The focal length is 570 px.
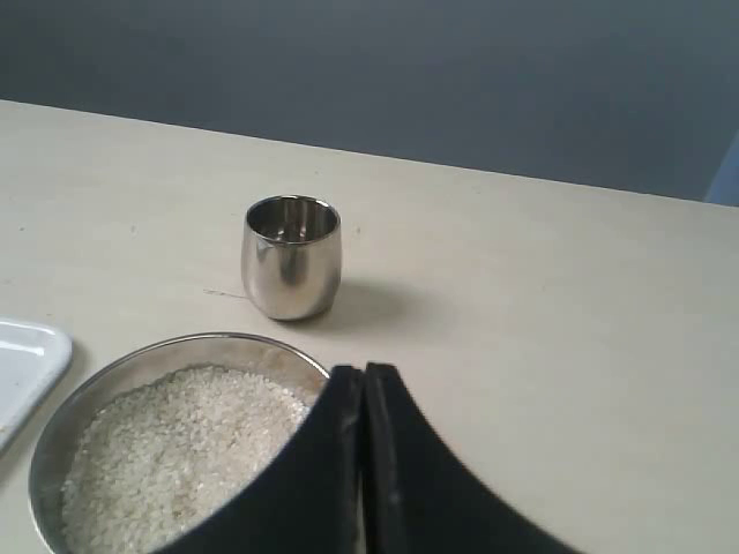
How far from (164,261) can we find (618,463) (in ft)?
1.191

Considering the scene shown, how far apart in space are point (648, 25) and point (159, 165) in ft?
2.065

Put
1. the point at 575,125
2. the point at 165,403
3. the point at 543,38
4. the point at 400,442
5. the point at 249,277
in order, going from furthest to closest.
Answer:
the point at 575,125 → the point at 543,38 → the point at 249,277 → the point at 165,403 → the point at 400,442

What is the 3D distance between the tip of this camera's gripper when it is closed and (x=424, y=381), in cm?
27.4

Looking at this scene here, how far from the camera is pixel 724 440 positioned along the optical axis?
0.368 m

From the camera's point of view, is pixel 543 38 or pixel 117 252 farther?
pixel 543 38

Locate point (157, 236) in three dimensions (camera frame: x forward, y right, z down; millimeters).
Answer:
(503, -185, -15)

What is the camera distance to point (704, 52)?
748mm

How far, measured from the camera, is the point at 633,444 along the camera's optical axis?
0.358 meters

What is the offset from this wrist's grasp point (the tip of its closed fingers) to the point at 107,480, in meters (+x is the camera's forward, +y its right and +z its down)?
(0.141, -0.118, 0.072)

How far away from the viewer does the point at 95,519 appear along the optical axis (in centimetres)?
24.7

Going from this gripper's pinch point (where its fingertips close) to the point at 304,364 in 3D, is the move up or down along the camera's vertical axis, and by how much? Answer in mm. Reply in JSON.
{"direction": "down", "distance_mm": 27}

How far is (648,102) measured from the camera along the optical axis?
2.588 ft

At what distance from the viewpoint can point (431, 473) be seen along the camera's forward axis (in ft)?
0.252

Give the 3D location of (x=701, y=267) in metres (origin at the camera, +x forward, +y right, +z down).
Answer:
(0.542, 0.315, 0.013)

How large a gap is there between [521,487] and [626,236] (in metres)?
0.344

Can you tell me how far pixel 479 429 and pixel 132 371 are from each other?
20.6cm

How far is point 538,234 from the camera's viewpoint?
567 mm

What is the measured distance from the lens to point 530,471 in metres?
0.334

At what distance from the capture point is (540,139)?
0.835 metres

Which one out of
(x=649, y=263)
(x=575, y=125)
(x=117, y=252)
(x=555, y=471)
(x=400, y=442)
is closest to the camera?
(x=400, y=442)

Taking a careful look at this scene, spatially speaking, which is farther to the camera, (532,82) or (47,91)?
(47,91)

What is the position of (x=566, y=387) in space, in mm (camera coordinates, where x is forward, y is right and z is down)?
(394, 137, 92)

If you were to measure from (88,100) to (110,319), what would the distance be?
26.33 inches

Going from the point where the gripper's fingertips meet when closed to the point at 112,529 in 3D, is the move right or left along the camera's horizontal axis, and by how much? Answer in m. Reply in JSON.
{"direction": "left", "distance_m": 0.108}

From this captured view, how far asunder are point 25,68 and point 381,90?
595 millimetres

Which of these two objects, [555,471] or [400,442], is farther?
[555,471]
